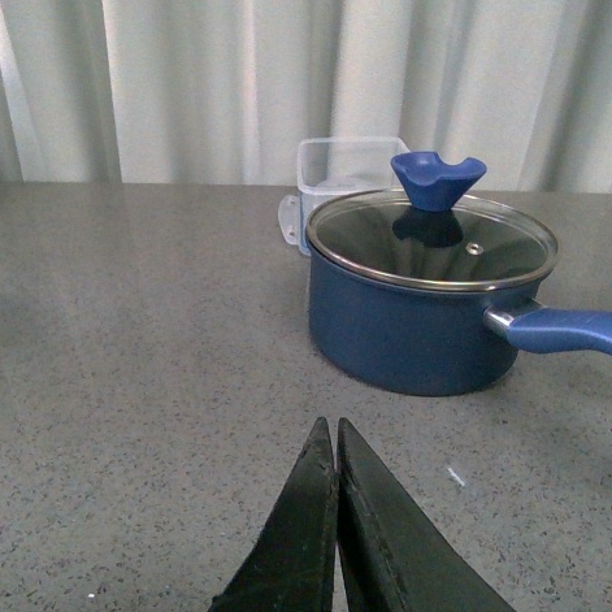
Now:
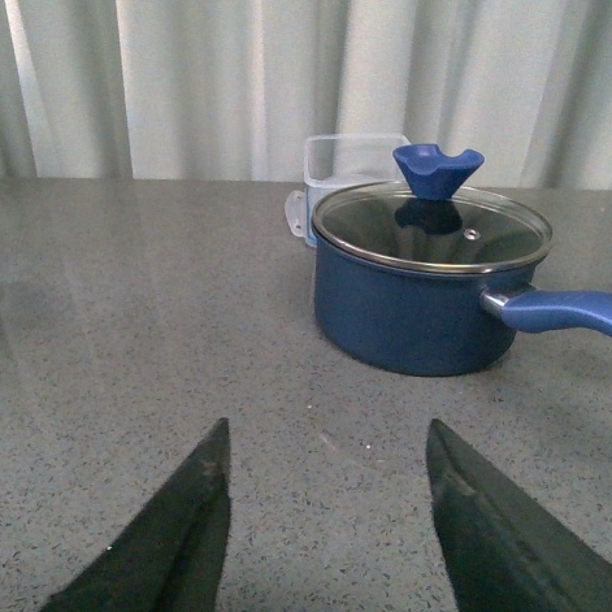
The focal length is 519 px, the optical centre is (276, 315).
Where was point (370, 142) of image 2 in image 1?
[366, 145]
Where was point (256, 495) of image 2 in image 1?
[248, 531]
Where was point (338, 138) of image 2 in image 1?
[332, 141]
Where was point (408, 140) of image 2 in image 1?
[405, 145]
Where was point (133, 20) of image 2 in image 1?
[120, 19]
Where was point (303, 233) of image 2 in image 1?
[296, 240]
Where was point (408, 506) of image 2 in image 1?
hidden
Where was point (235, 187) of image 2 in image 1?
[227, 191]
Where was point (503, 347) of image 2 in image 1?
[507, 365]
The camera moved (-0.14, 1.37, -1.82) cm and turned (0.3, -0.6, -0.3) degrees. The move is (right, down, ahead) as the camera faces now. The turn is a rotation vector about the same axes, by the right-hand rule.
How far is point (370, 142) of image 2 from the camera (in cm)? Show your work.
In image 1: (366, 145)
Lens distortion: small
Corrected for the turn = (366, 145) rotated by (-0.3, 0.6, 0.3) degrees = (372, 148)
Disparity in y = 148 - 142 = 6 px, too small to triangulate
Depth by eye ≈ 71.4 cm
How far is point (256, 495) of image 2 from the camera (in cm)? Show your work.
In image 1: (248, 531)
Lens distortion: small
Corrected for the turn = (248, 531) rotated by (-0.3, 0.6, 0.3) degrees = (252, 534)
Disparity in y = 534 - 495 = 39 px
Pixels from centre = 534 - 315 = 219 px
Depth = (focal length · move down - pixels from centre · move ahead) / disparity = (519 · 1.37 - 219 · (-1.82)) / 39 = (711.03 - (-398.58)) / 39 = 1109.61 / 39 = 28.5 cm
